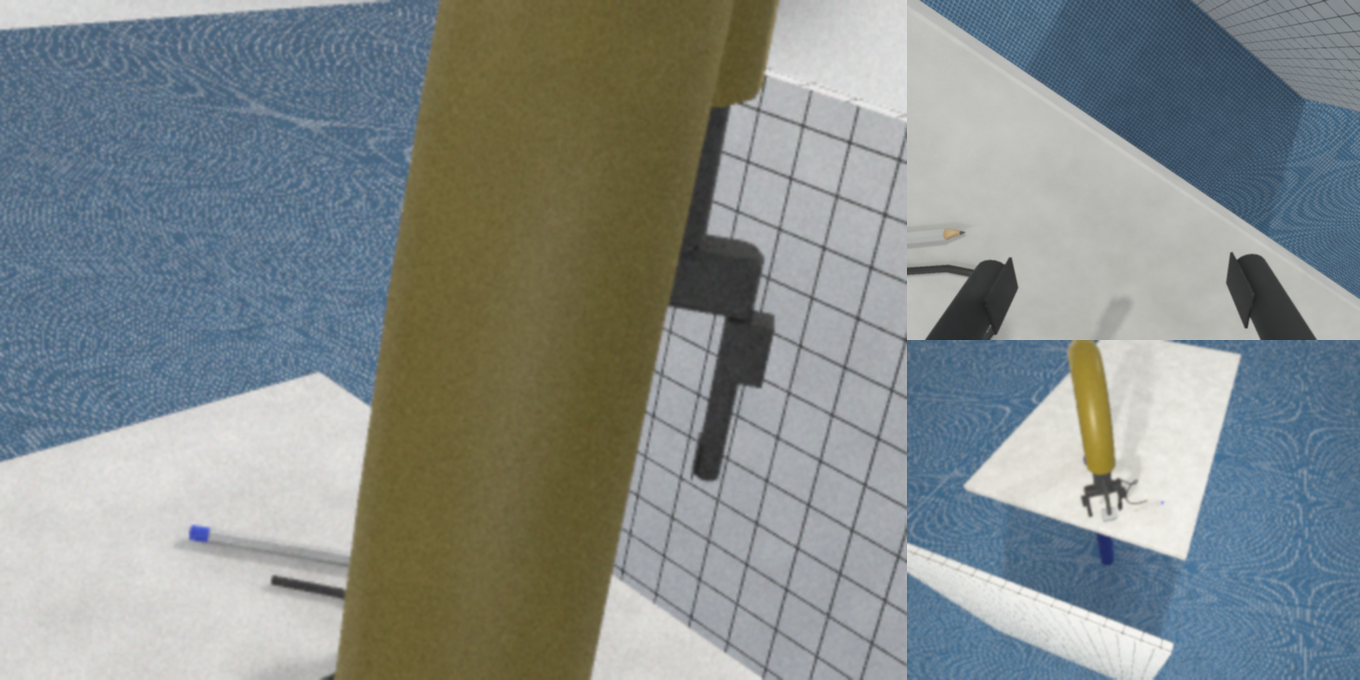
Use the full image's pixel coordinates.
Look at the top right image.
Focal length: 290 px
Estimate how far from the lens the point at (1323, 146) is. Use cm. No need to be exact. It's 116 centimetres away.
Depth estimate for the point at (1194, 82), please. Use cm. No need to be exact. I'd estimate 106 centimetres.
The point at (1014, 302) or the point at (1299, 121), farther from camera? My answer is the point at (1299, 121).
What's the distance from my viewpoint to the point at (1205, 38)? Use cm. No need to be exact. 100 centimetres from the camera.
From the camera, how far is the point at (1180, 143)? Use cm. No need to be exact. Estimated at 114 centimetres.
